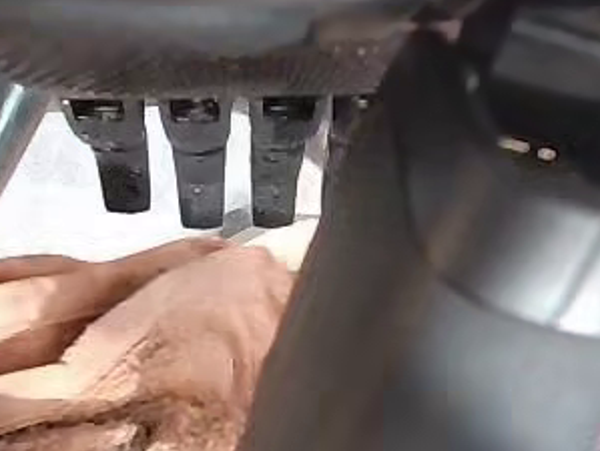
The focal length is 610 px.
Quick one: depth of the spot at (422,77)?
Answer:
2.5 inches
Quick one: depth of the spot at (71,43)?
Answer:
2.7 inches
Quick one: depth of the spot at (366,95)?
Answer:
3.7 inches
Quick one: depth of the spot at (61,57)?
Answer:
2.9 inches
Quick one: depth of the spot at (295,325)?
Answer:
3.0 inches
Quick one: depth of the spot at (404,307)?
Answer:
2.4 inches
